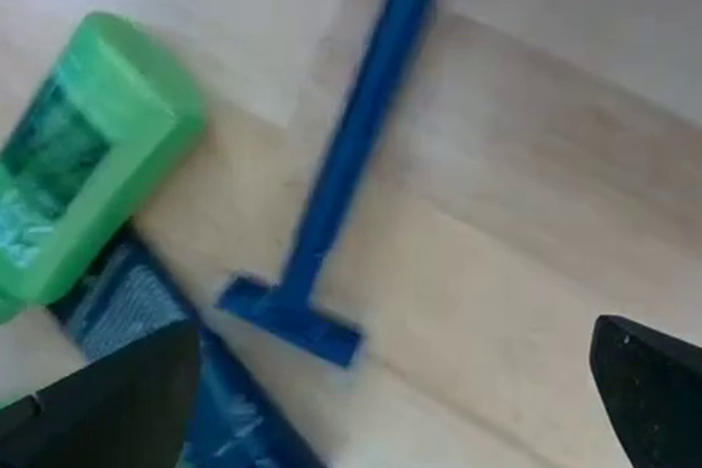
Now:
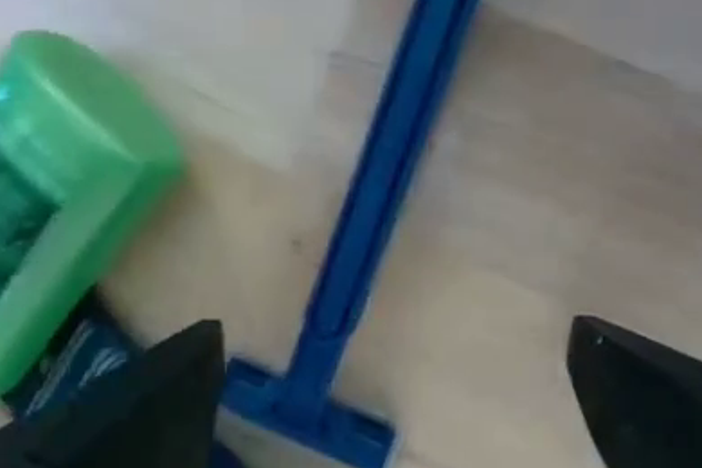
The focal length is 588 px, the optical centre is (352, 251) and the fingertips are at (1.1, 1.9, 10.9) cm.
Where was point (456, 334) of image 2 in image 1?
[412, 259]
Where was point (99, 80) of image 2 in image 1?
[148, 51]
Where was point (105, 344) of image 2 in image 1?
[136, 264]
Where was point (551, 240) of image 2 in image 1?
[489, 188]
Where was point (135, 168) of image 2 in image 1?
[172, 119]
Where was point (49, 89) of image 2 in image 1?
[112, 56]
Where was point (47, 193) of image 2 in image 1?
[106, 134]
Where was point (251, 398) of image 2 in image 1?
[251, 307]
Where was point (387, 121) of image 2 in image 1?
[360, 89]
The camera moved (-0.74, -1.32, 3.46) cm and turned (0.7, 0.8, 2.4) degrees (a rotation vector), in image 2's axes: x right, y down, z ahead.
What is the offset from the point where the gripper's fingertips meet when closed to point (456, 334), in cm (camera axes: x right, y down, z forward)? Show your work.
Match in image 1: (412, 259)
Lens distortion: small
Without the rotation = (412, 259) rotated by (-0.7, -0.8, -2.4) degrees = (404, 264)
Parallax in y = 264 - 334 = -70 px
Pixels from centre = 264 - 251 = 13 px
Depth = (focal length × move down - pixels from centre × move ahead) / parallax = (588 × (-1.32) - 13 × 3.46) / (-70) = (-776.16 - 44.98) / (-70) = -821.14 / (-70) = 11.7 cm
Right of the camera = (x - centre x) × depth / focal length = (456 - 352) × 11.7 / 588 = 2.1 cm
Down from the camera = (y - centre y) × depth / focal length = (334 - 251) × 11.7 / 588 = 1.7 cm
Offset = (right, down, depth) - fingertips = (2.1, 1.7, 11.7) - (1.1, 1.9, 10.9) = (1.0, -0.2, 0.8) cm
Between the fingers? maybe
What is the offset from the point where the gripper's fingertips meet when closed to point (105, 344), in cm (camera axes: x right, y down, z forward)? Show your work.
Match in image 1: (136, 264)
Lens distortion: small
Without the rotation = (136, 264) rotated by (-0.7, -0.8, -2.4) degrees = (127, 281)
Parallax in y = 281 - 344 = -63 px
Pixels from centre = 281 - 251 = 30 px
Depth = (focal length × move down - pixels from centre × move ahead) / parallax = (588 × (-1.32) - 30 × 3.46) / (-63) = (-776.16 - 103.8) / (-63) = -879.96 / (-63) = 14.0 cm
Right of the camera = (x - centre x) × depth / focal length = (105 - 352) × 14.0 / 588 = -5.9 cm
Down from the camera = (y - centre y) × depth / focal length = (344 - 251) × 14.0 / 588 = 2.2 cm
Offset = (right, down, depth) - fingertips = (-5.9, 2.2, 14.0) - (1.1, 1.9, 10.9) = (-7.0, 0.3, 3.1) cm
Between the fingers? no
